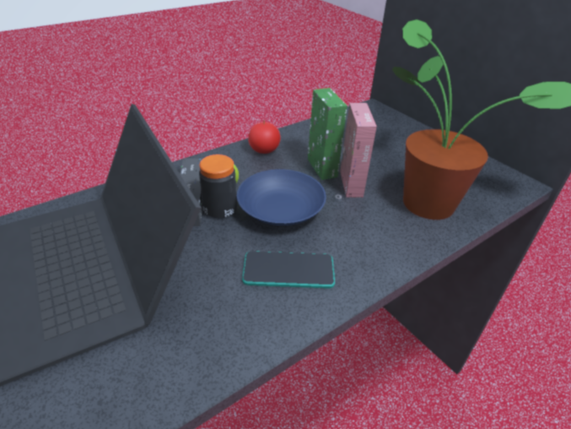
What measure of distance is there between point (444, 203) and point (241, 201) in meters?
0.386

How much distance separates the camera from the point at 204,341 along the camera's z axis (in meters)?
0.600

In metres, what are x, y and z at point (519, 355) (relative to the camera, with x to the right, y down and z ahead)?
(0.816, 0.490, 1.470)

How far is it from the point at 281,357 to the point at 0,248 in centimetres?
52.1

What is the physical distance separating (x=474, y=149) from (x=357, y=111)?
23.0 cm

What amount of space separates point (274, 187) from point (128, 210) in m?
0.304

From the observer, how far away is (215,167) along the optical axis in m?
0.752

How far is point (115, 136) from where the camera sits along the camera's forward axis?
254.8 centimetres

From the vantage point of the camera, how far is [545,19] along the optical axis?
0.818 m

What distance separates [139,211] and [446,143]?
56.1 centimetres

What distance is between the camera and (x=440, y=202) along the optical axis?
31.07 inches

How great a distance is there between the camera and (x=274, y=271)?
27.46 inches

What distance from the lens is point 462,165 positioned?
29.10 inches

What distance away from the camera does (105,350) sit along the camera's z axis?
583 millimetres

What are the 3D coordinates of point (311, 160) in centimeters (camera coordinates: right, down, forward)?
(6.0, -12.6, 96.0)

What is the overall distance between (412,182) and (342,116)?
19.0cm

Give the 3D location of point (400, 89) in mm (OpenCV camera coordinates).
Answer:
(322, -350, 1168)

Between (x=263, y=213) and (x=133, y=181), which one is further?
(x=263, y=213)

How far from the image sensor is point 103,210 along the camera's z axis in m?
0.799
